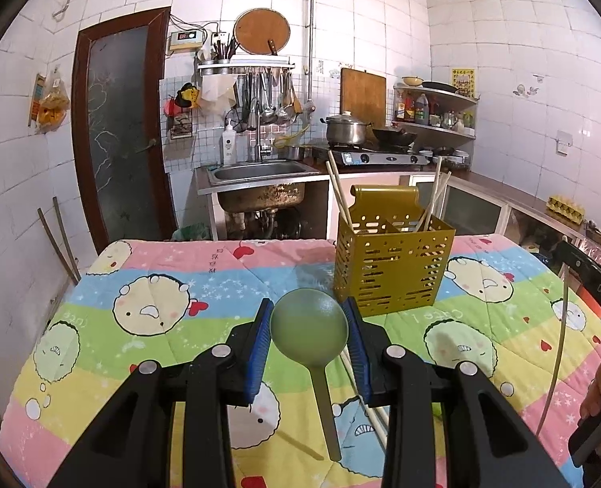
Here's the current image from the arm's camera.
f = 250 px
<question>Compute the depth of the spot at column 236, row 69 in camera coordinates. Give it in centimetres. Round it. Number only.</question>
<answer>116</answer>
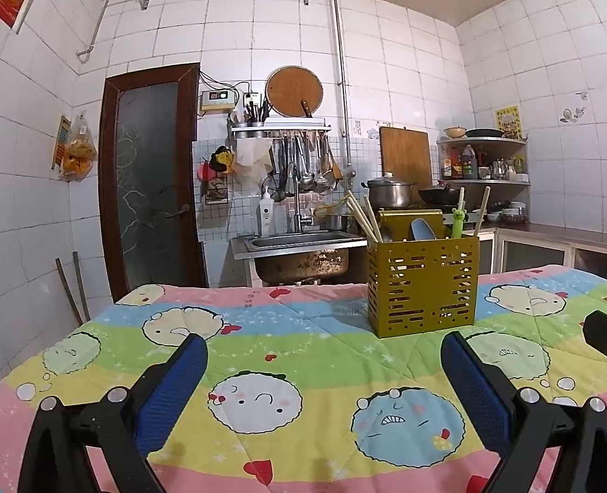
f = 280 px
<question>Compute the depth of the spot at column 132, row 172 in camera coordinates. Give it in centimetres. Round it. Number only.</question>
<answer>146</answer>
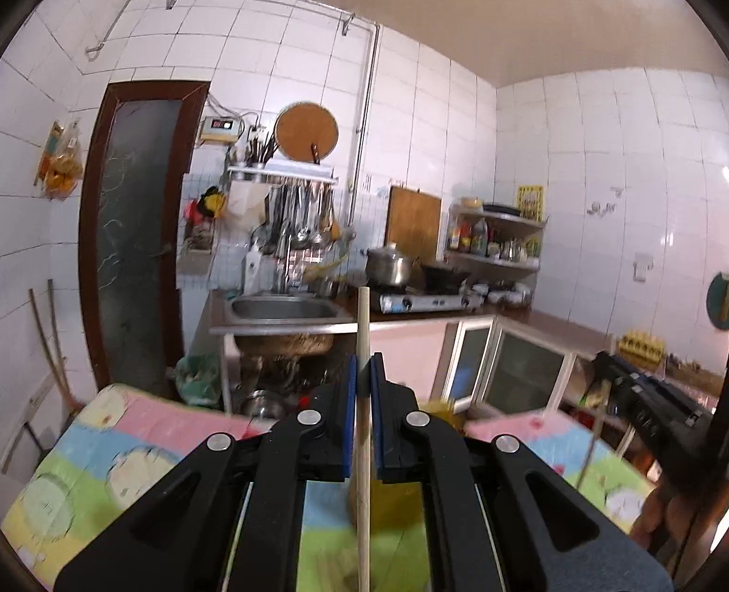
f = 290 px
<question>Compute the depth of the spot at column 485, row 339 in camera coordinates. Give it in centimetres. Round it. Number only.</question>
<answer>166</answer>
